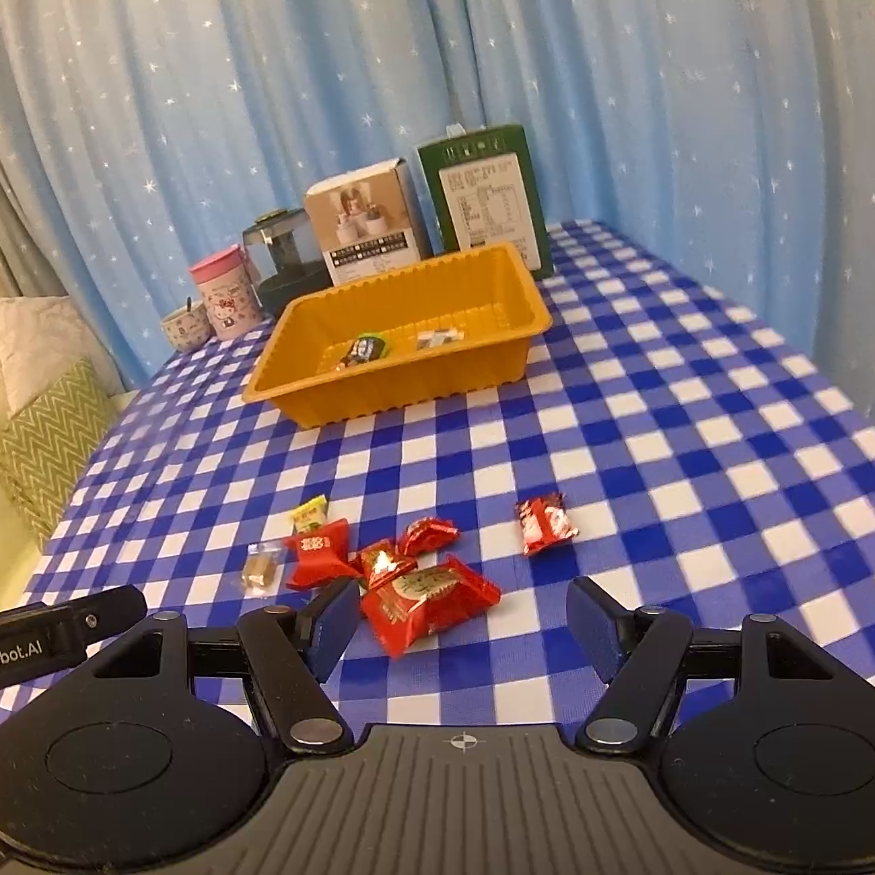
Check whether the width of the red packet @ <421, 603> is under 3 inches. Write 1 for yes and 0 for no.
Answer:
1
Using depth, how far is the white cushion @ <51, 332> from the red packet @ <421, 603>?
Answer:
around 58.7 inches
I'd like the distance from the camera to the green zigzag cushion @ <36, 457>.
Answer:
around 37.2 inches
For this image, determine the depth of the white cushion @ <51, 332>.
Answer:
around 41.5 inches
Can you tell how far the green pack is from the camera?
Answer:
around 20.3 inches
